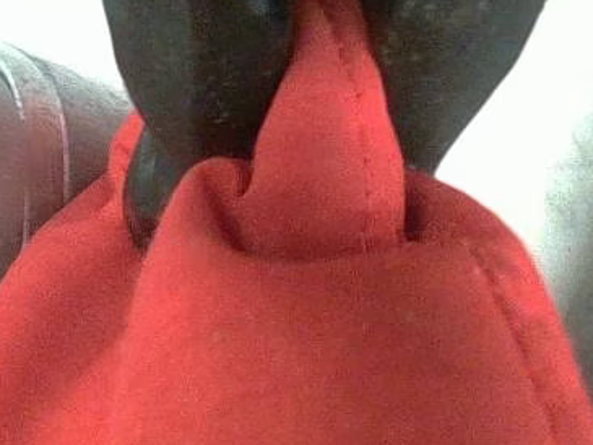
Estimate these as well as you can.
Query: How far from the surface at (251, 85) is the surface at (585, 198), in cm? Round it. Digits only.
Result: 71
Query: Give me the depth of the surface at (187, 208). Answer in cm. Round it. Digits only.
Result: 6
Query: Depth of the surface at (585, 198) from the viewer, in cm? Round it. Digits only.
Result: 70
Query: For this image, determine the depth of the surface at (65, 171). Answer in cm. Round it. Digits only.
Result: 12
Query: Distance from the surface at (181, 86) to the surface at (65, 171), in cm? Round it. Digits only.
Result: 7
